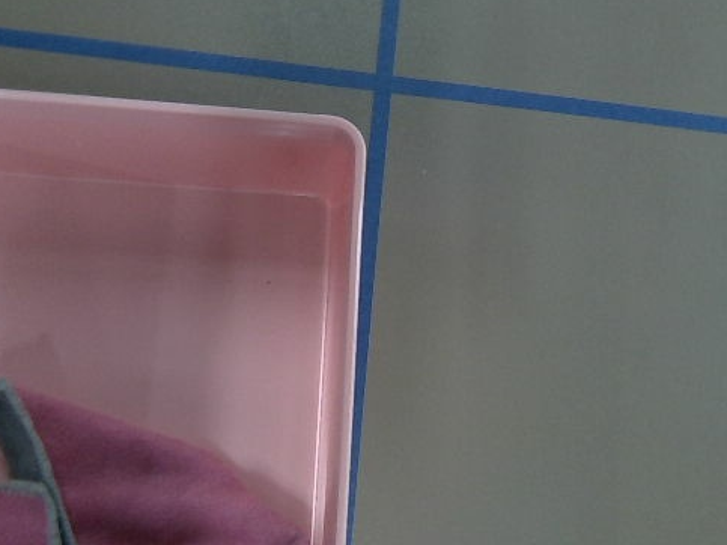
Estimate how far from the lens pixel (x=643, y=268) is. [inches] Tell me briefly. The depth is 16.3 in.
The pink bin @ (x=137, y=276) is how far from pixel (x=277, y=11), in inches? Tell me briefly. It comes to 6.9 in.
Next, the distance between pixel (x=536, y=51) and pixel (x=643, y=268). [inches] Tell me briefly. They're about 5.8 in apart.
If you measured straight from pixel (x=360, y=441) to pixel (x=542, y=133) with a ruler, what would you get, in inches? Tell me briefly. About 8.4 in apart.
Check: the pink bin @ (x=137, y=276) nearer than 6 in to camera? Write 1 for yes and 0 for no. 0
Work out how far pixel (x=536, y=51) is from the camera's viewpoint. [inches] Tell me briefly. The depth is 16.7 in.
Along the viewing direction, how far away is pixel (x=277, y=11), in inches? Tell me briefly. About 16.5 in from the camera.
